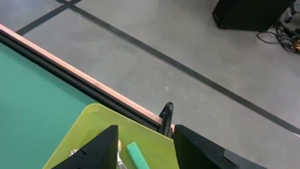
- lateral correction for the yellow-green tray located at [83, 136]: Left by 9.5 centimeters
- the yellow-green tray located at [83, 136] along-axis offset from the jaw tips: 19.5 centimeters
